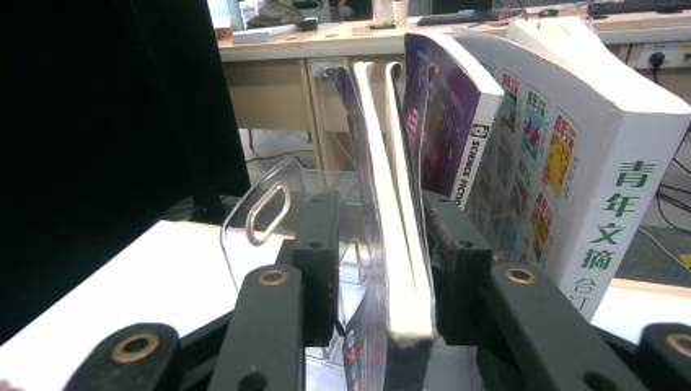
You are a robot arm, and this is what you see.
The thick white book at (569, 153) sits 13.2 centimetres from the camera.
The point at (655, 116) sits 9.7 centimetres from the camera.
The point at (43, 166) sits 110.6 centimetres from the camera.
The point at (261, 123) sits 180.4 centimetres from the camera.
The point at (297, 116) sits 171.7 centimetres from the camera.
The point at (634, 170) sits 10.6 centimetres from the camera.
